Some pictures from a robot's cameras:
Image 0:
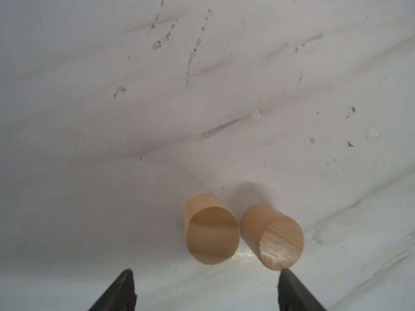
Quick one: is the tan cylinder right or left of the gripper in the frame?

right

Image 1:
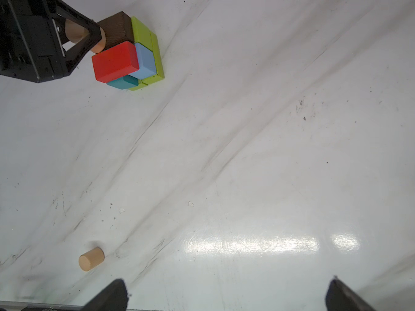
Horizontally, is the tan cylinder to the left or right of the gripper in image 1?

left

